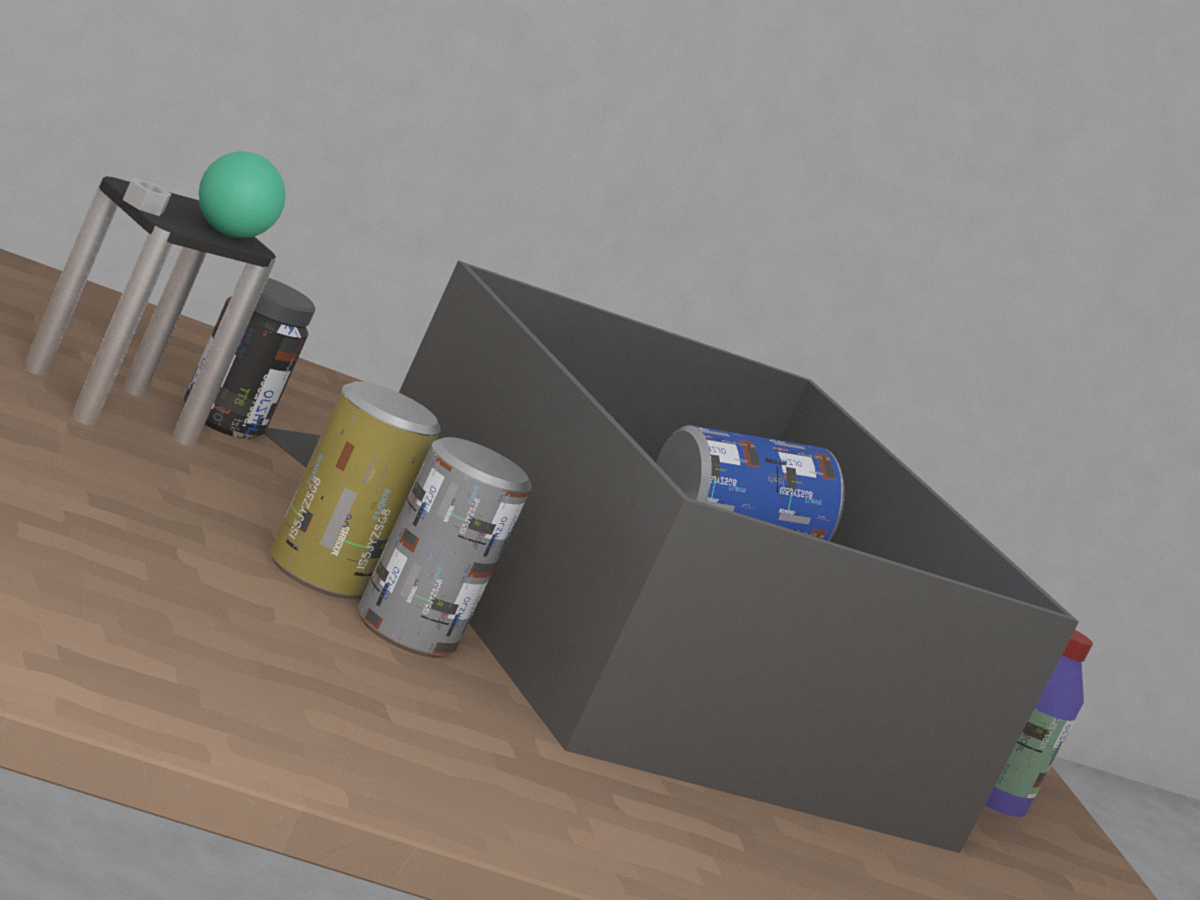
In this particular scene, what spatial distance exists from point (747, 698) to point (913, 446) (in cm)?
326.4

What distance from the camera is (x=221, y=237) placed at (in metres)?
2.173

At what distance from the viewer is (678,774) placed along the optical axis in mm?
2017

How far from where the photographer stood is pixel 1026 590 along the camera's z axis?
6.985 ft

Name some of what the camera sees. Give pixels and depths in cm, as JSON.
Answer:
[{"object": "can", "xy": [758, 478], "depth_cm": 217.9}]

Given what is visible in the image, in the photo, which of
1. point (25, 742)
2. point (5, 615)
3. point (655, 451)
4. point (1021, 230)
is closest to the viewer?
point (25, 742)

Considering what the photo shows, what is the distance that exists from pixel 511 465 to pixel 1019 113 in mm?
3164

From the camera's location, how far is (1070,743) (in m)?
5.576

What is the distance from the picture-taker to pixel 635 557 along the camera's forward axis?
196.9 cm

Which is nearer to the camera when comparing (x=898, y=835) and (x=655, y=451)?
(x=898, y=835)

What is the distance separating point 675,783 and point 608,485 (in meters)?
0.184

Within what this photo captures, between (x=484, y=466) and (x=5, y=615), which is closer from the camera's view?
(x=5, y=615)

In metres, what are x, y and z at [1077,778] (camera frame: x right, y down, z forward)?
(0.789, 0.543, 5.509)

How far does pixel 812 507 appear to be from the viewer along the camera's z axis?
2198 mm

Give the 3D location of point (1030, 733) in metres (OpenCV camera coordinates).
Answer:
(0.288, 0.190, 2.230)

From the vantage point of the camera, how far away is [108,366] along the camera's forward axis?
2.151m

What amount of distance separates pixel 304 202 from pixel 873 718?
2813mm

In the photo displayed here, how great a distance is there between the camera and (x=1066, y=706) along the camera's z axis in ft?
7.310
